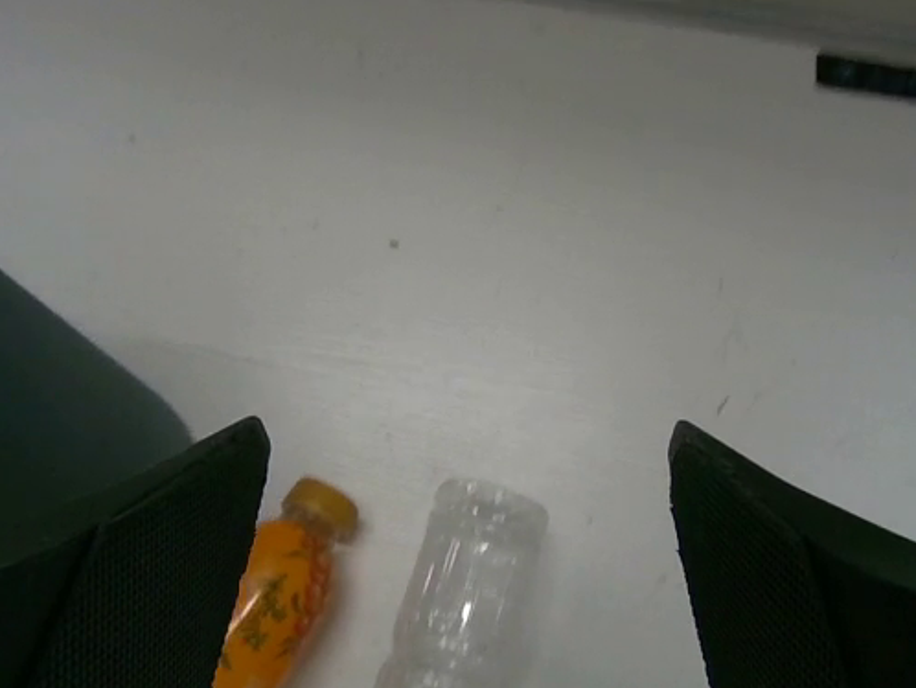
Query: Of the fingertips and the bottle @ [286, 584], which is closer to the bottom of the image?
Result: the bottle @ [286, 584]
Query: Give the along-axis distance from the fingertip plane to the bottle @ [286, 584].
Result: 0.053 metres
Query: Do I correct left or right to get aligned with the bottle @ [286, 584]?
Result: left
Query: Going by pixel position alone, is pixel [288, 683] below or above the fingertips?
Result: below
